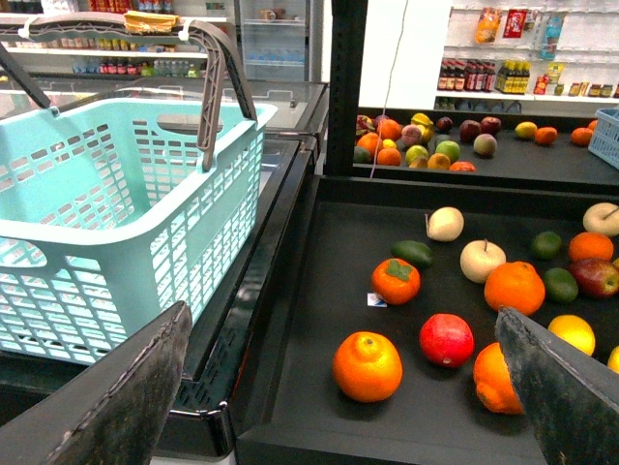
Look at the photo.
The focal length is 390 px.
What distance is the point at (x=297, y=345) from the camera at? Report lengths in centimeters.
Roughly 61.0 cm.
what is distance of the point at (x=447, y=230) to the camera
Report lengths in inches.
Roughly 34.1 in.
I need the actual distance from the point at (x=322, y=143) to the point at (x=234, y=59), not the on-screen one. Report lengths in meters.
Roughly 0.787 m.
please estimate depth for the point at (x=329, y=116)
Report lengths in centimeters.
Roughly 98.6 cm.
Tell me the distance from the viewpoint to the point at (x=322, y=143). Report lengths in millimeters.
Roughly 1135 mm.
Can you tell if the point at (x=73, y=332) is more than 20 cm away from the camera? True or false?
True.
